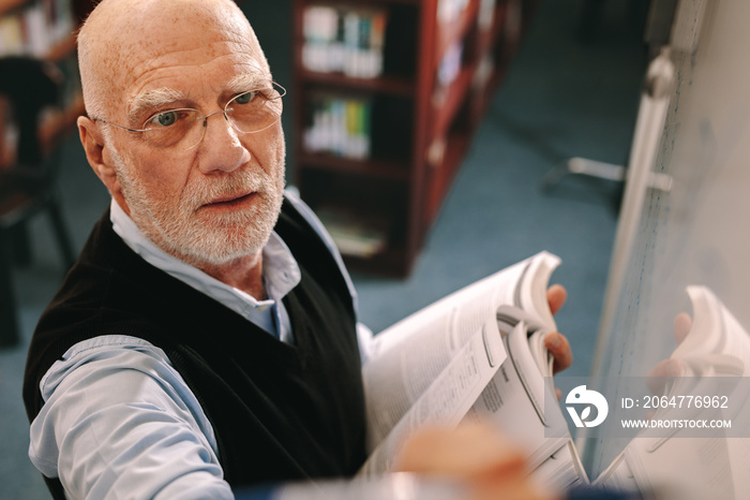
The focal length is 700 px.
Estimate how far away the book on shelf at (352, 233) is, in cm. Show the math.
Opposite edges: (316, 211), (384, 250)
Physical size ≈ 35.2 cm
Size in pixels = √((384 − 316)² + (250 − 211)²) = 78 px
Distance = focal length × physical size / size in pixels = 700 × 35.2 / 78 = 315.9 cm
